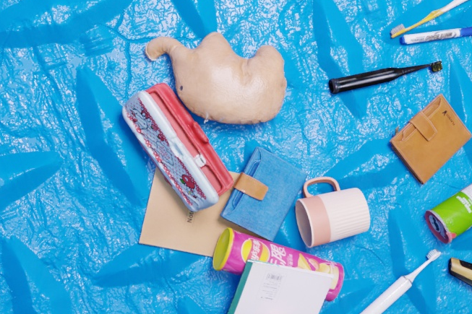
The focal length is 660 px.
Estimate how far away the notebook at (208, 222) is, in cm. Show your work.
Opposite edges: (146, 209), (258, 235)
Physical span across the line of sight ≈ 19.1 cm
Apparent span = sqrt((258 - 146)^2 + (235 - 209)^2) = 115 px
Distance = focal length * physical span / apparent span = 660 * 19.1 / 115 = 109.6 cm
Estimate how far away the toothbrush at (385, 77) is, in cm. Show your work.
Opposite edges: (328, 87), (442, 64)
Physical span across the line of sight ≈ 20.1 cm
Apparent span = sqrt((442 - 328)^2 + (87 - 64)^2) = 116 px
Distance = focal length * physical span / apparent span = 660 * 20.1 / 116 = 114.4 cm
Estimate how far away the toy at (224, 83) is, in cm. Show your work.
Opposite edges: (146, 57), (286, 81)
Physical span across the line of sight ≈ 22.4 cm
Apparent span = sqrt((286 - 146)^2 + (81 - 57)^2) = 142 px
Distance = focal length * physical span / apparent span = 660 * 22.4 / 142 = 104.1 cm
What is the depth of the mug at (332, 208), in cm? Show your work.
Opposite edges: (295, 212), (369, 212)
Physical span across the line of sight ≈ 12.6 cm
Apparent span = 369 - 295 = 74 px
Distance = focal length * physical span / apparent span = 660 * 12.6 / 74 = 112.4 cm
